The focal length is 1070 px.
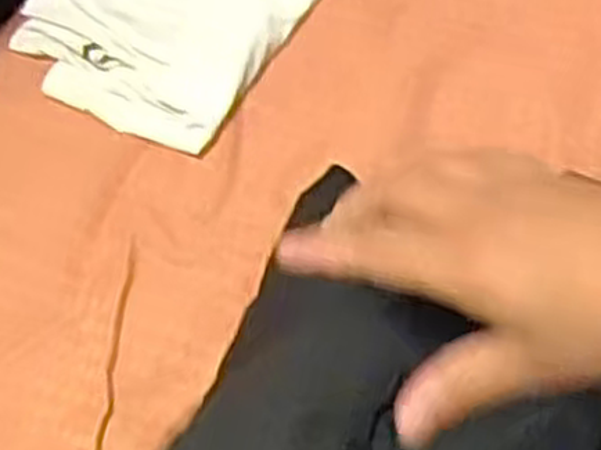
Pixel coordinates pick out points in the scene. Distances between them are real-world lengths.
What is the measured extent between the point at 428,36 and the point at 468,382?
1.430ft

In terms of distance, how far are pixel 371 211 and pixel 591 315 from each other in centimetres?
9.6

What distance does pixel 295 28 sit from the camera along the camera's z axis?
75.4 cm

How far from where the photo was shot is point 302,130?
718 millimetres

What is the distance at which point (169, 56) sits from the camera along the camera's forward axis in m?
0.728

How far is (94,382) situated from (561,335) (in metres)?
0.368

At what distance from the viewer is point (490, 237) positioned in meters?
0.369

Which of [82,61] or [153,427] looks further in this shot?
[82,61]

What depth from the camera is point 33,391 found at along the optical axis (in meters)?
0.652

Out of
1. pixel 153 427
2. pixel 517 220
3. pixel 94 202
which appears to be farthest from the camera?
pixel 94 202

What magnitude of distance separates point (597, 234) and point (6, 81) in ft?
1.674

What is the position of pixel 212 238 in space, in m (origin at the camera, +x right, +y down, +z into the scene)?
(-0.057, 0.009, 0.688)

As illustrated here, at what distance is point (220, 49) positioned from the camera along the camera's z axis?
73.7 cm

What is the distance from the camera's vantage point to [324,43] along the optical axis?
2.468 feet

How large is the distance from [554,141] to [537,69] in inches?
2.41

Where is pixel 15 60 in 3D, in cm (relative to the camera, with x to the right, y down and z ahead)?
(-20.2, -11.7, 75.4)

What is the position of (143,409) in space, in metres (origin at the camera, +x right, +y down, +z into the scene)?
(-0.094, 0.110, 0.642)

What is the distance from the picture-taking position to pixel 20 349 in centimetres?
66.7

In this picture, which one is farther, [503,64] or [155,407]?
[503,64]

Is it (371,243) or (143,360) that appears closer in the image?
(371,243)

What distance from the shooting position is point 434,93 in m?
0.738

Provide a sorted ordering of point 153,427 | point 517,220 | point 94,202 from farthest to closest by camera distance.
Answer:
point 94,202 → point 153,427 → point 517,220

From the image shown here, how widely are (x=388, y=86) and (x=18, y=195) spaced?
262 mm
